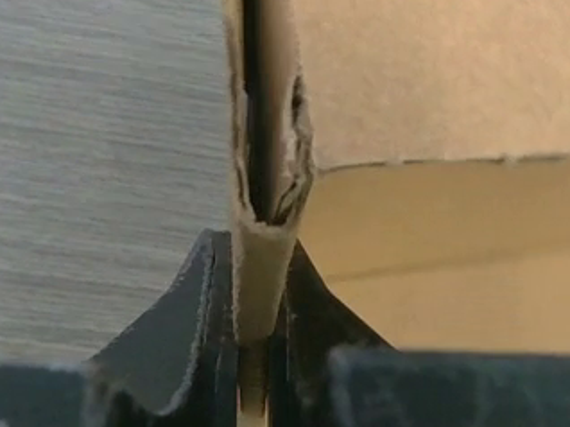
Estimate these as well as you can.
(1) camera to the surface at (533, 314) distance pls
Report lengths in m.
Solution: 0.251 m
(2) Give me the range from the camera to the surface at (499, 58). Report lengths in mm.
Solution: 89 mm
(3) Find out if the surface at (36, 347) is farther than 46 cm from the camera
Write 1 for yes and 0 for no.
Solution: 0
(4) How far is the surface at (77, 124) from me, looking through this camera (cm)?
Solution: 25.7 cm
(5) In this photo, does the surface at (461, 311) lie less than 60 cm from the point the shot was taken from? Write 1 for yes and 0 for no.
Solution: 1
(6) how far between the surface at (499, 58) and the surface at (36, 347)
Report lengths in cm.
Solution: 19.0 cm
